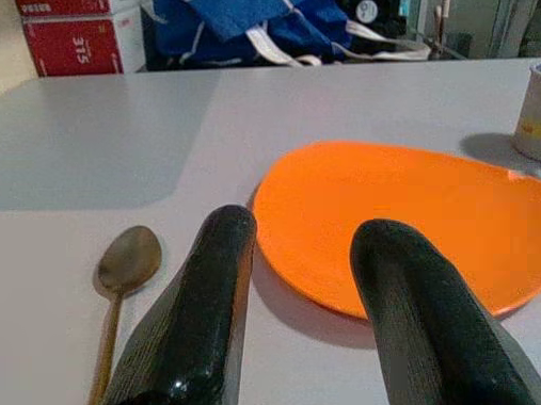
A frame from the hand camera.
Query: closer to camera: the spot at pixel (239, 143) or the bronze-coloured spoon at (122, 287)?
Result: The closer one is the bronze-coloured spoon at (122, 287).
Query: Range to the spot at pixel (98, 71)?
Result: Around 75cm.
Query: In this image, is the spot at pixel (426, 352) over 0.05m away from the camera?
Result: Yes.
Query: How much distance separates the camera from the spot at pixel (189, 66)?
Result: It's about 84cm away.
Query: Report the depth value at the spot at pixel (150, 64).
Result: The depth is 85cm.
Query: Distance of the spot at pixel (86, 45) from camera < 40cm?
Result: No.
